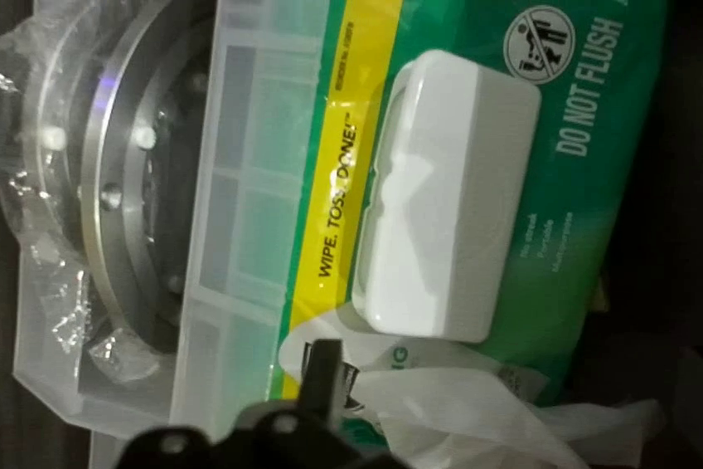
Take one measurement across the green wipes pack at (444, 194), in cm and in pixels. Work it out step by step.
True span ≈ 13.2 cm
Edge pixels: (305, 173), (614, 220)
Span in the image = √((614 − 305)² + (220 − 173)²) = 313 px
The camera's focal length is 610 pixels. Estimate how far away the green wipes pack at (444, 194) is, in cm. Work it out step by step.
Depth = focal length × true span ÷ span in the image = 610 × 13.2 ÷ 313 = 25.7 cm
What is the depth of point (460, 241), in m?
0.24
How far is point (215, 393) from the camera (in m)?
0.25
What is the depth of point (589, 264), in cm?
26.7
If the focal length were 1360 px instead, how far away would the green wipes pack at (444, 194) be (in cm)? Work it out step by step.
Depth = focal length × true span ÷ span in the image = 1360 × 13.2 ÷ 313 = 57.4 cm
